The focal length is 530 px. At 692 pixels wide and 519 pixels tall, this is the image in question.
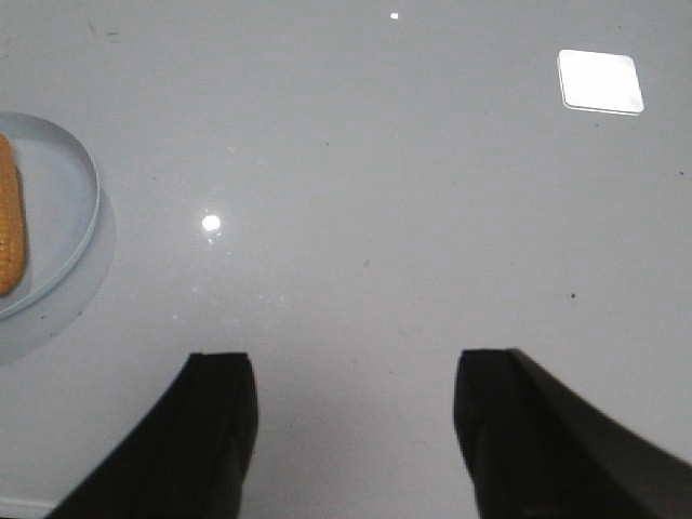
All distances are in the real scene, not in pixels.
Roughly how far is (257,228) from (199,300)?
6.9 cm

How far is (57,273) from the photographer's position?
359 millimetres

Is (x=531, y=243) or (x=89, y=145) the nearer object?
(x=531, y=243)

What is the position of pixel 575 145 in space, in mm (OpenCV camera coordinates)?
(198, -86, 456)

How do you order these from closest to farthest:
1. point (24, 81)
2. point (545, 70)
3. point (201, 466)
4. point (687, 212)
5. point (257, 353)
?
point (201, 466) < point (257, 353) < point (687, 212) < point (24, 81) < point (545, 70)

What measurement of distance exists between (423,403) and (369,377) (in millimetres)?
38

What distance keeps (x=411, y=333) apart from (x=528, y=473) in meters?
0.28

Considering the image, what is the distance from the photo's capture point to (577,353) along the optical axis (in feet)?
1.19

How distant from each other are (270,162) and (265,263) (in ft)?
0.30

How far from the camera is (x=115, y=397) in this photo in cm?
33.6

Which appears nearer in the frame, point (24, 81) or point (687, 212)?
point (687, 212)

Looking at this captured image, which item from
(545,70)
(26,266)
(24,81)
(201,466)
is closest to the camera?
(201,466)

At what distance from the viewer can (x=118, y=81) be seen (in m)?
0.47

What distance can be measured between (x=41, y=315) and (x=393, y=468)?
0.824ft

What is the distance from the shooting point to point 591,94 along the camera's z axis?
1.600 feet

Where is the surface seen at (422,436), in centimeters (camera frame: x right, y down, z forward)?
(4.9, 11.8, 33.2)

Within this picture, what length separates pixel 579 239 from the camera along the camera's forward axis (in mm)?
410

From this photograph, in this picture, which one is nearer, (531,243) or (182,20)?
(531,243)

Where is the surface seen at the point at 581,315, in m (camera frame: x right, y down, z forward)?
(0.168, 0.048, 0.378)

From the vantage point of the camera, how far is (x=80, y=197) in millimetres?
407

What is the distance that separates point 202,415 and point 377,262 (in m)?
0.31

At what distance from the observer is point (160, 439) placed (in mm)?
84

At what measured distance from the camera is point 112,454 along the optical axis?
81 millimetres
